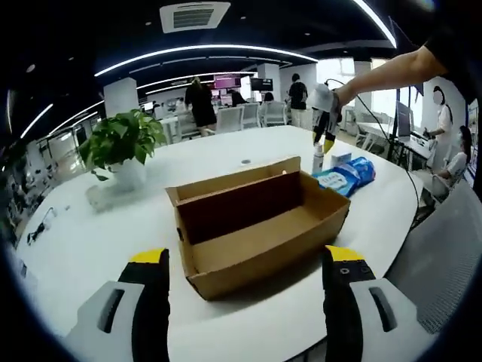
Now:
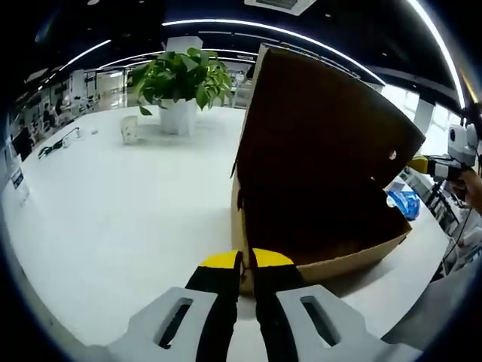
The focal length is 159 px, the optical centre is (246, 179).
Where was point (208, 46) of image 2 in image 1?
[142, 83]
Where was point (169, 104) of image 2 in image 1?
[118, 167]
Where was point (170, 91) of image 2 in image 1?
[114, 157]
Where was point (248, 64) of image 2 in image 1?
[184, 88]
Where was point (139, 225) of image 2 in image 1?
hidden
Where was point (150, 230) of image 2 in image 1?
hidden
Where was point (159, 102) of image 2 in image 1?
[109, 169]
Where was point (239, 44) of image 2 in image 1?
[172, 71]
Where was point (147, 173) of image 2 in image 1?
[122, 232]
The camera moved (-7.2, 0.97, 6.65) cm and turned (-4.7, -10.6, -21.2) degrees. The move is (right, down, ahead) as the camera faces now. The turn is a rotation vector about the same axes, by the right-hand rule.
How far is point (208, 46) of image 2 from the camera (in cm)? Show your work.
Match in image 1: (142, 83)
Lens distortion: too large to triangulate
Depth: about 453.3 cm
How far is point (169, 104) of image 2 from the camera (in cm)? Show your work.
Match in image 1: (118, 167)
Lens distortion: too large to triangulate
Depth: about 40.9 cm
